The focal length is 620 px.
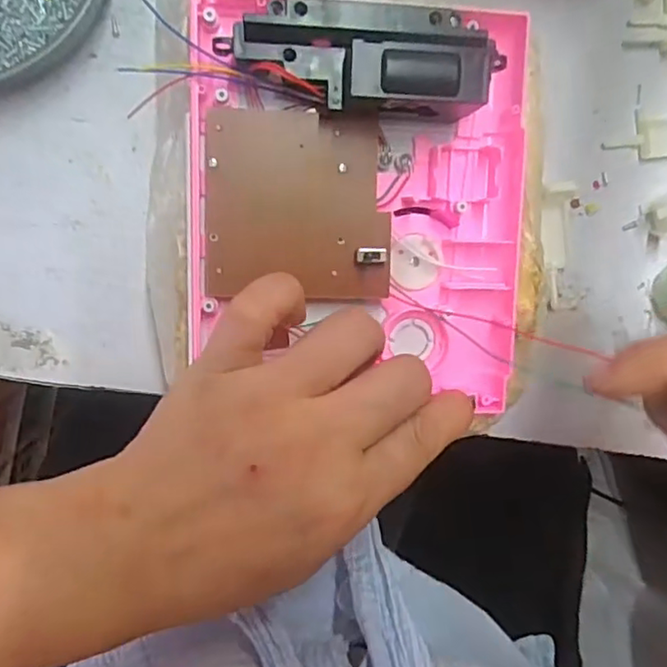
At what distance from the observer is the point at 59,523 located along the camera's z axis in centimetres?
20.1

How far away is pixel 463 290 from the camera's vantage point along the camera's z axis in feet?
0.871

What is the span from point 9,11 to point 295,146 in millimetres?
134

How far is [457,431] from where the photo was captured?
23.4cm

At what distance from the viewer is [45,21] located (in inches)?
10.02

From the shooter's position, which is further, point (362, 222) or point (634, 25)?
point (634, 25)

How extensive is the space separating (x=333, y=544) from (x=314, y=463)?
0.030m

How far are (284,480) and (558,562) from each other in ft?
1.027

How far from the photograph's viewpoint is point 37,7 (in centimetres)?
25.5

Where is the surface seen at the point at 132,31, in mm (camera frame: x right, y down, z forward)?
(-88, -133, 271)

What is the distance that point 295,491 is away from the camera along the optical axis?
0.194 meters

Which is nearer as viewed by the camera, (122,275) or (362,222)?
(362,222)

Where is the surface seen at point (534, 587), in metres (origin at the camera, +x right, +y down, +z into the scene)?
(0.139, 0.176, 0.425)

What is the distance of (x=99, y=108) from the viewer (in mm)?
273

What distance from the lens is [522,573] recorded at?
425mm

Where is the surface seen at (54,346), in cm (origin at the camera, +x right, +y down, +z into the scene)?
(-12.7, 0.6, 28.1)

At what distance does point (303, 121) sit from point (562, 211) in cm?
13.6

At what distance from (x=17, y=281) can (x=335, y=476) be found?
6.99 inches

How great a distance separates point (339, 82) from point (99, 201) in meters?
0.125

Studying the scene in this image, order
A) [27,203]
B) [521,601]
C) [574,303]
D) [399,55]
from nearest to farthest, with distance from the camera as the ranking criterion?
[399,55], [27,203], [574,303], [521,601]

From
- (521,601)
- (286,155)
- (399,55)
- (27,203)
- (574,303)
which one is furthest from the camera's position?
(521,601)

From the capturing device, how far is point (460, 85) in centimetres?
21.7
